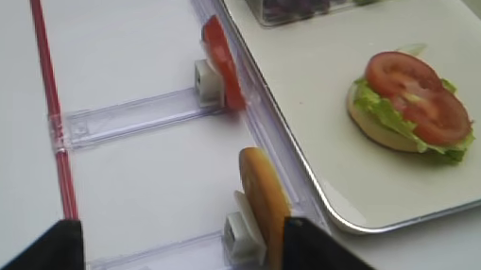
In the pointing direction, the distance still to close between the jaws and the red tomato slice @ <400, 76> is 274 millimetres.
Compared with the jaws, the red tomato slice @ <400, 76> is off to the right.
